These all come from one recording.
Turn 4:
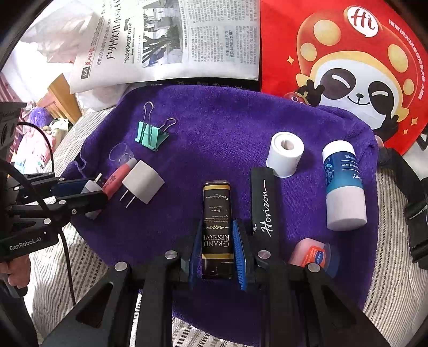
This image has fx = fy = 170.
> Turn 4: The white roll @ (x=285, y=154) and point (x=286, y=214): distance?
49mm
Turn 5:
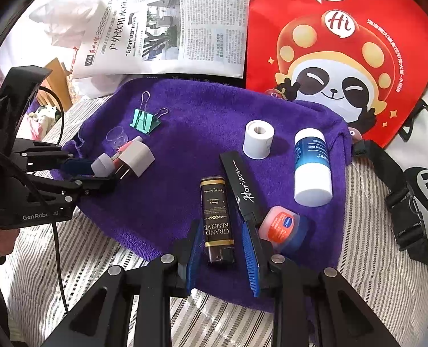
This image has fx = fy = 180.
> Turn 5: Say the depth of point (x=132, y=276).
66mm
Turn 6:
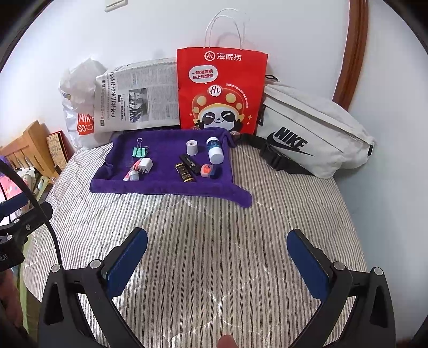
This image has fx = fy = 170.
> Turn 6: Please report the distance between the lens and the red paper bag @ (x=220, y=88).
383mm
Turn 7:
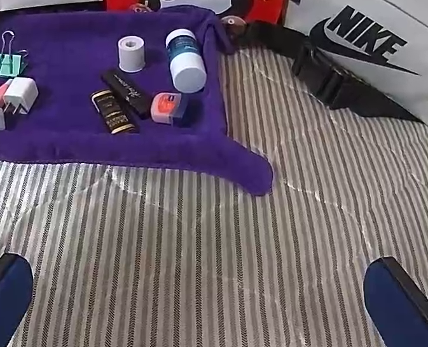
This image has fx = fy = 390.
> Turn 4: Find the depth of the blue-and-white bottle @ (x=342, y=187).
98mm
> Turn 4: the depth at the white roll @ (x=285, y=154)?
120mm
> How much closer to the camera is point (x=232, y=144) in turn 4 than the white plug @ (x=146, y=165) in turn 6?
201mm
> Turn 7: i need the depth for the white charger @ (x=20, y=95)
351mm
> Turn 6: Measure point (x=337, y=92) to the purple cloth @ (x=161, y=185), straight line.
666mm
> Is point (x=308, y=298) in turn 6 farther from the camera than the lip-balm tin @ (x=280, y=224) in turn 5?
yes
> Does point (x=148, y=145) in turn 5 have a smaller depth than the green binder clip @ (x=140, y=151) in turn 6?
yes
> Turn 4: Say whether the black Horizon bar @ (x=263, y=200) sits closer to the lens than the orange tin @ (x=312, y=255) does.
no
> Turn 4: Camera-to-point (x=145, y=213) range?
142mm
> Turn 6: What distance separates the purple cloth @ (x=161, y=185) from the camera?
321mm
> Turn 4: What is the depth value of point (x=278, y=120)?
161mm
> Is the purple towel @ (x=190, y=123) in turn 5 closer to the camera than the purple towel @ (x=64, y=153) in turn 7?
yes
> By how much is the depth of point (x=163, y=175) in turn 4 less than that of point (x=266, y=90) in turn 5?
45mm
